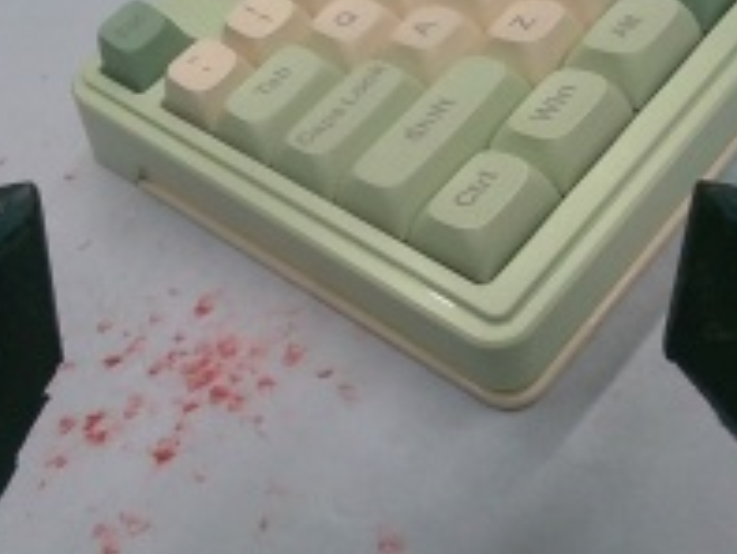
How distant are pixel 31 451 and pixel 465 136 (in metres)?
0.11

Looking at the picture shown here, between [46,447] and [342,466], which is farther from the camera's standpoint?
[46,447]

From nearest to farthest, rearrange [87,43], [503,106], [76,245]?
1. [503,106]
2. [76,245]
3. [87,43]

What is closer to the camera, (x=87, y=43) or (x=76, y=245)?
(x=76, y=245)

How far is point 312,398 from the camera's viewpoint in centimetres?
16.2

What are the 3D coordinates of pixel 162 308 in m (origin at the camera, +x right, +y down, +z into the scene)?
(-0.049, 0.008, 0.189)

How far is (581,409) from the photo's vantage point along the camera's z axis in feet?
0.48

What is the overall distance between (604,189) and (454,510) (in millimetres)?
62

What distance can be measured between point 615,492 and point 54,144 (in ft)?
0.62

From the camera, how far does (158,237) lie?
204 millimetres

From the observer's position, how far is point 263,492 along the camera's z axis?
0.15 meters

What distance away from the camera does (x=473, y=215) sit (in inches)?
5.52

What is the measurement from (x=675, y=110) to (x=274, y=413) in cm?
9.5

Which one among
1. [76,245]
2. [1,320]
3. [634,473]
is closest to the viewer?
[1,320]

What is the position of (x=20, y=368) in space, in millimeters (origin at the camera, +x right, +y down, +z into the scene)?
(-40, 11, 92)

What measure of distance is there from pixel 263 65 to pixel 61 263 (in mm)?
78

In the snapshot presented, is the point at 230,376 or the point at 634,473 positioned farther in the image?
the point at 230,376

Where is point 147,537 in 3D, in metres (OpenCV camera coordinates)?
(-0.043, 0.050, 0.154)

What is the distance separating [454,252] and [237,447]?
0.192ft

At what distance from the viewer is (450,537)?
138 mm

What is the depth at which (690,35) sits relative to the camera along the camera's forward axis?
159mm

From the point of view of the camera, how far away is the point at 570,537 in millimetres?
133

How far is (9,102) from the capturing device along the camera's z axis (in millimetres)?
266
